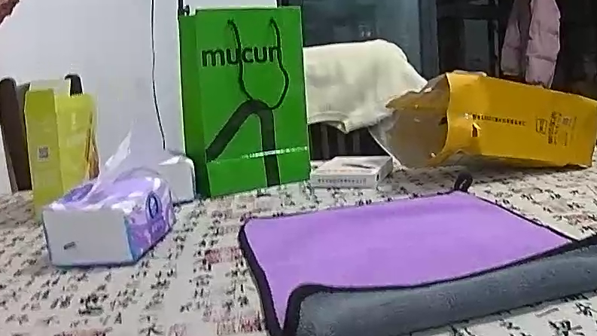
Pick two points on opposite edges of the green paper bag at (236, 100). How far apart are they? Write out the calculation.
True span: about 18.2 cm
Endpoints: (183, 104), (305, 97)
Span in pixels = sqrt((305 - 183)^2 + (104 - 97)^2) = 122 px
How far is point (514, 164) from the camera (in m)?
0.90
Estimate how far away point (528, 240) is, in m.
0.52
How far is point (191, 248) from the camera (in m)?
0.54
